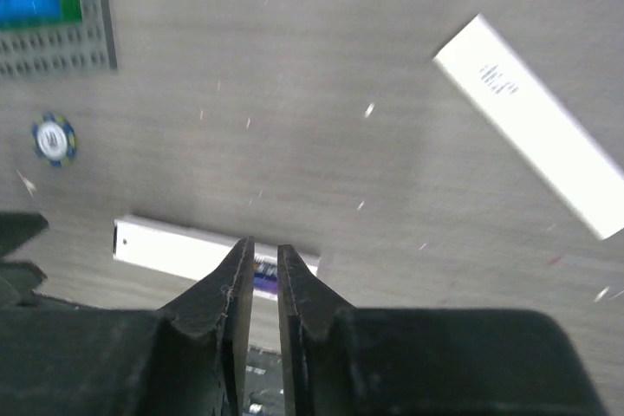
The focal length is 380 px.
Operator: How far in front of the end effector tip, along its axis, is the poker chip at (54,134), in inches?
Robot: Something like 5.8 inches.
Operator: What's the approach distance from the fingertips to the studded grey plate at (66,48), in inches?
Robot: Looks like 6.9 inches.
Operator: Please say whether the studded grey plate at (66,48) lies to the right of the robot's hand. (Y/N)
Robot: N
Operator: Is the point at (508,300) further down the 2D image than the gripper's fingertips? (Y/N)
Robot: Y.
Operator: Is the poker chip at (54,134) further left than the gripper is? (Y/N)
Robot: Y
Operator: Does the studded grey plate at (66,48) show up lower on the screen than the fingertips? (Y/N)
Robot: N.
